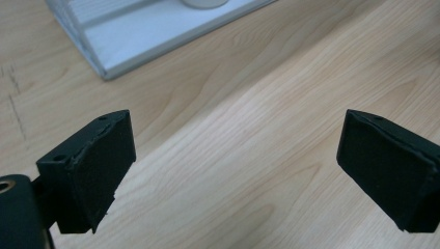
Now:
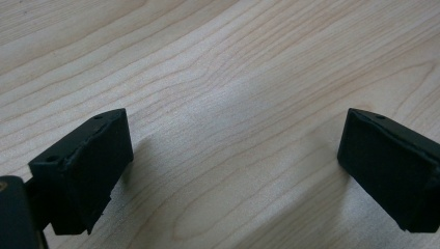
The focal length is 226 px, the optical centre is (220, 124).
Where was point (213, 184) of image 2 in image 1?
out of view
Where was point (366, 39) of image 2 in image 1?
[274, 148]
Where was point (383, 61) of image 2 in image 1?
[285, 165]
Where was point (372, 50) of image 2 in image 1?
[277, 157]
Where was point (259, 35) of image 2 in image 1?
[197, 152]
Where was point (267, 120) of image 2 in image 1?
[200, 223]
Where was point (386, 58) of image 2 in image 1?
[287, 163]
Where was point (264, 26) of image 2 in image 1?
[201, 144]
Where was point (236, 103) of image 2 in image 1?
[178, 211]
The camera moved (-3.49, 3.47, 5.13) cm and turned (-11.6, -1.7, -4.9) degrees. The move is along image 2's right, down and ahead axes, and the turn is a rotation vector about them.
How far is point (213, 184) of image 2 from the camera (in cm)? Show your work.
Same point in image 1: out of view, so can't triangulate
Depth ≈ 9.5 cm
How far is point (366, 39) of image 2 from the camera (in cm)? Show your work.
Same point in image 1: (274, 148)
Lens distortion: small
Without the rotation = (274, 148) rotated by (11.6, 1.7, 4.9) degrees = (281, 107)
Shift in x = 281 − 366 = -85 px
Pixels from centre = 281 − 220 = 61 px
Depth = (focal length × move right − pixels from centre × move ahead) / shift = (226 × (-3.49) − 61 × 5.13) / (-85) = (-788.74 − 312.93) / (-85) = -1101.67 / (-85) = 13.0 cm
